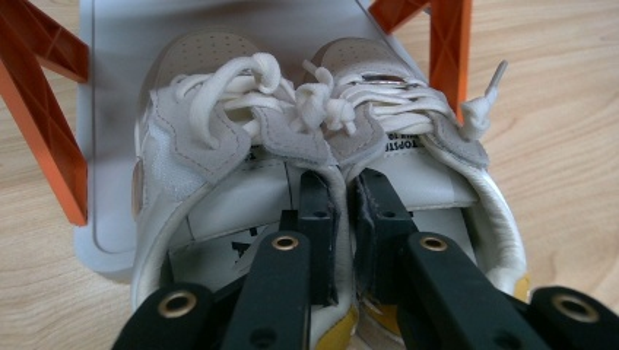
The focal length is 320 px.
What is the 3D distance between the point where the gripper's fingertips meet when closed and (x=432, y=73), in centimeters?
15.4

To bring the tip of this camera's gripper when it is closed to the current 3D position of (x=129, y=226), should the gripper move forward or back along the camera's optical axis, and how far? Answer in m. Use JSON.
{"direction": "forward", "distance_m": 0.054}

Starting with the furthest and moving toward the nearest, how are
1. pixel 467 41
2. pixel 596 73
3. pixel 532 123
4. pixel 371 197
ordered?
1. pixel 596 73
2. pixel 532 123
3. pixel 467 41
4. pixel 371 197

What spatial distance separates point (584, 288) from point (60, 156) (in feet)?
0.946

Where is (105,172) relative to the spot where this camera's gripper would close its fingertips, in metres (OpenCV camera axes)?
(-0.128, -0.009, 0.070)

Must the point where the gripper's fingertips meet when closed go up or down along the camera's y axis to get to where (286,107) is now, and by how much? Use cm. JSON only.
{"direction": "up", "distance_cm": 2.9}

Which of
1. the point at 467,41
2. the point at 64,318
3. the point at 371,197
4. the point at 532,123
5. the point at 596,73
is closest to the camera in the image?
the point at 371,197

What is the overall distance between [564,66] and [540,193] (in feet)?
0.494

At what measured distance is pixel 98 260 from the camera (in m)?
0.156

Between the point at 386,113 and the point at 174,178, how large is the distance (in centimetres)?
7.2

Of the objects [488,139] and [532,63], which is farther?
[532,63]

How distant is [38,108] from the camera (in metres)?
0.147

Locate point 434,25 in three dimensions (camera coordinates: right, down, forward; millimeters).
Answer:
(82, -98, 206)

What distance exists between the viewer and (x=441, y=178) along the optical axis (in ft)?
0.361

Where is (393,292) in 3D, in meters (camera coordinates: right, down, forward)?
(0.021, 0.029, 0.078)

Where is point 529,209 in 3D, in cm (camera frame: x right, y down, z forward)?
(14.1, 2.2, 20.2)

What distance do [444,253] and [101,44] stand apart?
0.914 ft

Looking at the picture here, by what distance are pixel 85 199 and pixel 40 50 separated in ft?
0.266

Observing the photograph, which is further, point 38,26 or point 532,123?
point 532,123

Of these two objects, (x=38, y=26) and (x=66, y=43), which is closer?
(x=38, y=26)

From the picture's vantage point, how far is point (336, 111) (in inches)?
3.98

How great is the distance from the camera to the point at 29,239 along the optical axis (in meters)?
0.170

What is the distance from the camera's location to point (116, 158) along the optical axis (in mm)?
189

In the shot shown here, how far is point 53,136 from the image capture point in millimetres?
154

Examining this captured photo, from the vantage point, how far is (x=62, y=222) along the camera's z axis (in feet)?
0.577

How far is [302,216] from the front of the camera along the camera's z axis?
7.7cm

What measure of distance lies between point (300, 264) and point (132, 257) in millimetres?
132
